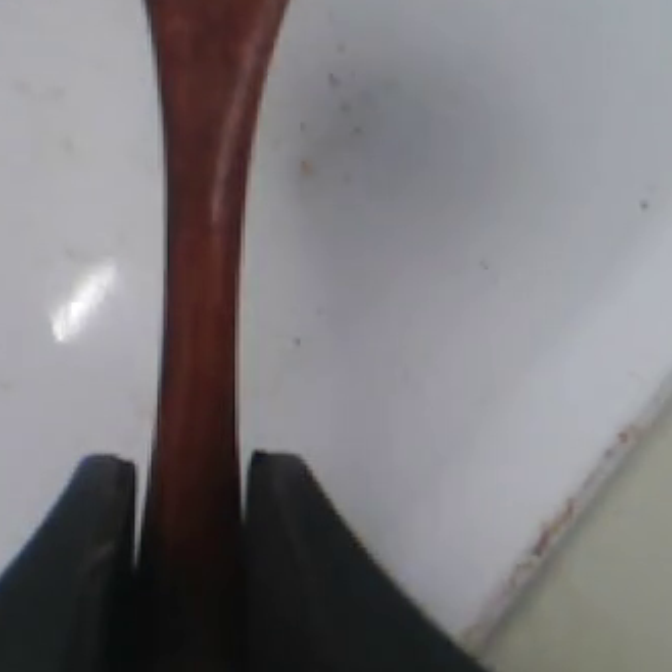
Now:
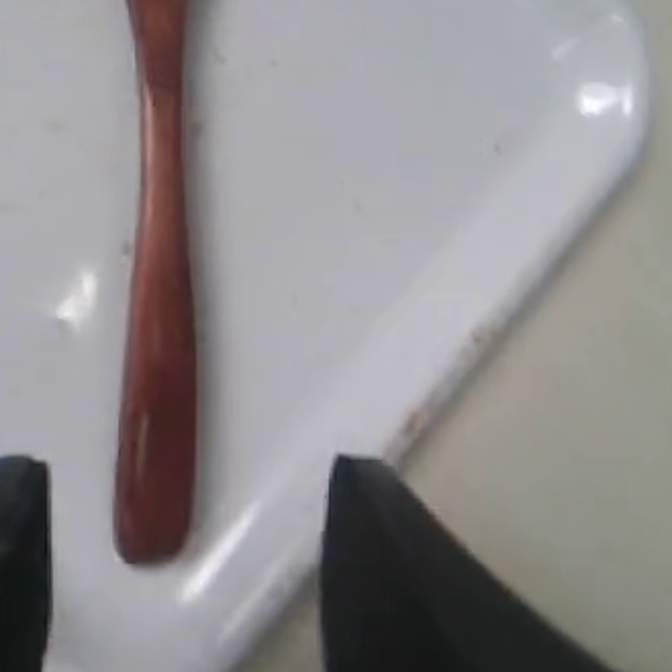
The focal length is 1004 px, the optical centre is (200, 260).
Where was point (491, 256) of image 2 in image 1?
[634, 331]
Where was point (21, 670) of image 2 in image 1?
on the gripper
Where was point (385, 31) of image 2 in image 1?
[525, 61]
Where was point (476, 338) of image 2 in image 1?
[617, 429]
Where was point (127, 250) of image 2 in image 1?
hidden
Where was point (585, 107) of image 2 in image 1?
out of view
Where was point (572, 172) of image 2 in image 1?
out of view
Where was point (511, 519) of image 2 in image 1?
[636, 640]
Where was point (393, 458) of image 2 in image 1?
[514, 570]
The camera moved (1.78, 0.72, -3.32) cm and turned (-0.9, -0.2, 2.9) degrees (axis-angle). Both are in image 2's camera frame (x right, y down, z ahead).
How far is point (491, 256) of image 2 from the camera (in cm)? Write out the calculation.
Match in image 1: (634, 331)
Lens distortion: small
Without the rotation = (634, 331) rotated by (0.9, 0.2, -2.9) degrees = (640, 293)
Parallax in x = 640 - 491 = 149 px
Pixels from centre = 640 - 200 = 440 px
Depth = (focal length × move right - pixels from centre × move ahead) / parallax = (1004 × 1.78 - 440 × (-3.32)) / 149 = (1787.12 - (-1460.8)) / 149 = 3247.92 / 149 = 21.8 cm
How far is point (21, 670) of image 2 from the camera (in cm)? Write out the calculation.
Match in image 1: it moves with the camera, so can't triangulate
Depth by eye ≈ 9.9 cm
